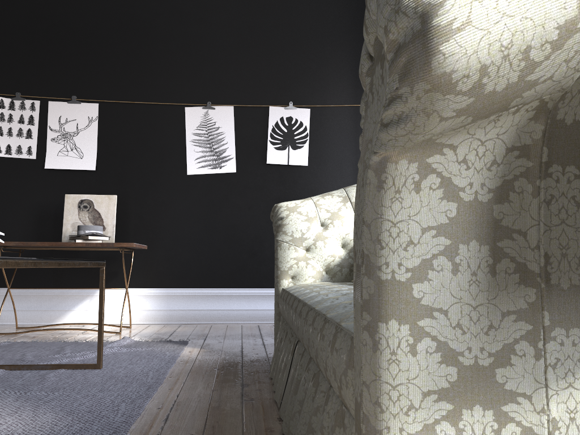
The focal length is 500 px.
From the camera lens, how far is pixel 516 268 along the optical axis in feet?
2.42

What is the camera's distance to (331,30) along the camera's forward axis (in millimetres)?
5043

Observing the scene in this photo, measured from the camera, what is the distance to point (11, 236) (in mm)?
4592

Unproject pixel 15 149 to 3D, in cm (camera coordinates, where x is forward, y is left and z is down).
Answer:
(465, 255, -73)

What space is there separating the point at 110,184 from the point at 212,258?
1185 millimetres

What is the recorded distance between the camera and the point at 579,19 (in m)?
0.56

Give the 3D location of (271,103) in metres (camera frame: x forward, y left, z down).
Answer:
(4.92, 0.18, -1.22)

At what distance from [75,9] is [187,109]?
4.69ft

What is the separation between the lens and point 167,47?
4864mm

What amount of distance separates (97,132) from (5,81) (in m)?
0.96

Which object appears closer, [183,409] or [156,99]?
[183,409]

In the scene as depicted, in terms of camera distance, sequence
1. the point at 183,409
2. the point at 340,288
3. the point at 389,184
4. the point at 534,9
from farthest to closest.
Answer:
the point at 340,288, the point at 183,409, the point at 389,184, the point at 534,9

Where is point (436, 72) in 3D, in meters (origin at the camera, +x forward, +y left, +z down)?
(0.56, -0.16, -0.17)

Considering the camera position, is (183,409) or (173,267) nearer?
(183,409)

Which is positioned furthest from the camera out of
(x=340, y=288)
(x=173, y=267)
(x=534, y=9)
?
(x=173, y=267)

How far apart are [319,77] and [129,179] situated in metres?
2.09

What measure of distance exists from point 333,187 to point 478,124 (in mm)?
4257

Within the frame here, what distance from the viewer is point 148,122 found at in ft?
15.7

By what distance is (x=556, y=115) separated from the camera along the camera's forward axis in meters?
0.72

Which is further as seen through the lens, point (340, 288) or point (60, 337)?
point (60, 337)

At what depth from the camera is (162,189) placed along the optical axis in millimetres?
4759

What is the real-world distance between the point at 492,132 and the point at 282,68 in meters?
4.51

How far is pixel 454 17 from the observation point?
54 centimetres
